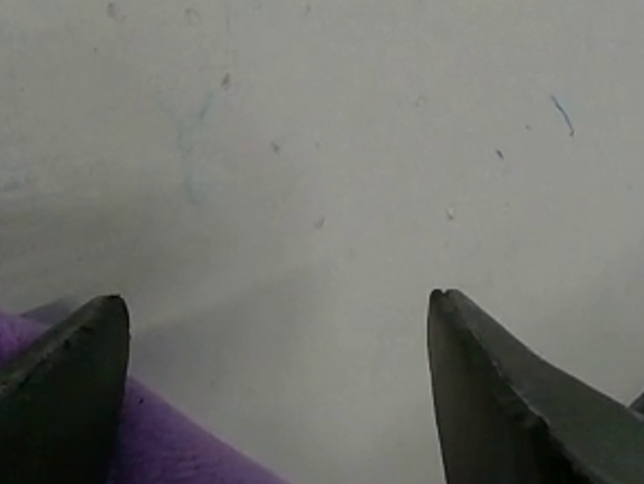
Are the camera and the spot at [415, 204] separated by more than 30 centimetres? Write 1 for yes and 0 for no. 0
Tell me which of the spot at [158, 215] and the spot at [1, 252] is more distant from the lens. the spot at [158, 215]
How far back from the lens is the spot at [511, 55]? roughly 25.8 centimetres
dist the spot at [16, 128] to the spot at [1, 252]? roughly 2.0 centimetres
Range to the spot at [16, 128]? roughly 13.8 centimetres
Find the depth of the spot at [125, 196]. roughly 15.7 centimetres
